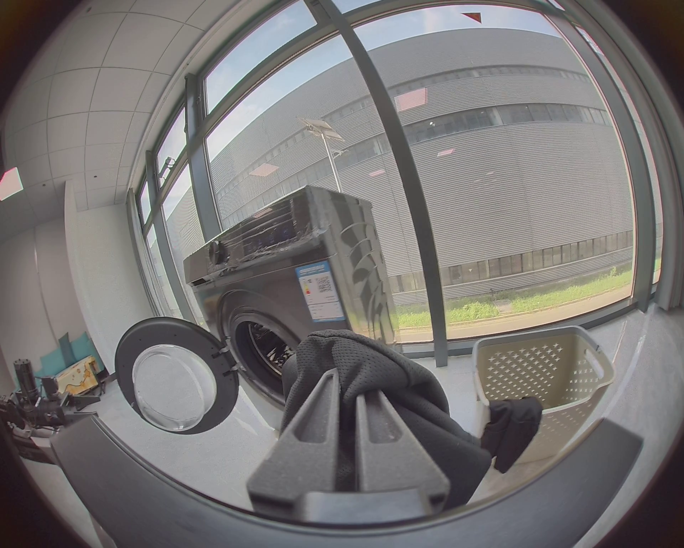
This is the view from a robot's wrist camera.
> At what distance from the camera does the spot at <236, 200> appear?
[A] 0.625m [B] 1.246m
[B]
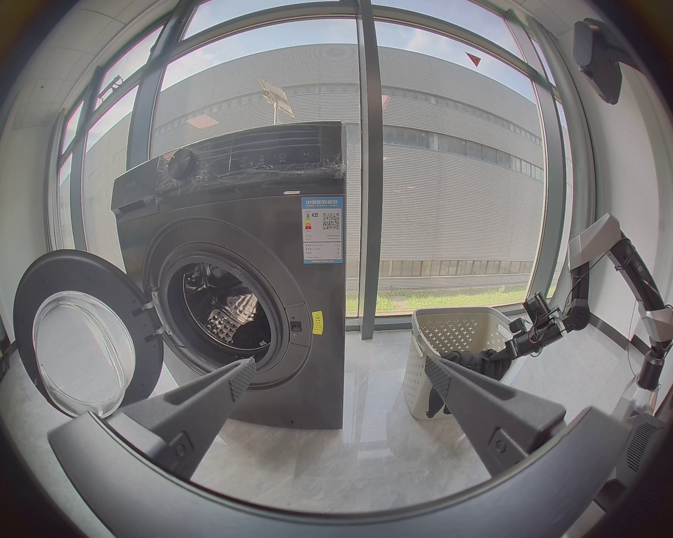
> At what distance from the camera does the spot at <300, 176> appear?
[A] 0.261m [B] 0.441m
[A]
